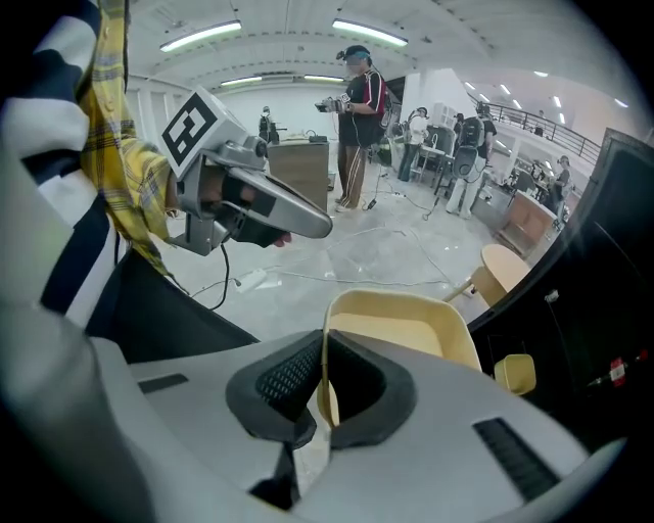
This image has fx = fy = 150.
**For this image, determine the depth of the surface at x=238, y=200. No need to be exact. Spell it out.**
thirteen centimetres

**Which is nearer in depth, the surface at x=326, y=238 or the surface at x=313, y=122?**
the surface at x=326, y=238

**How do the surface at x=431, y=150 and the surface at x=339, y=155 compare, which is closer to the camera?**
the surface at x=339, y=155

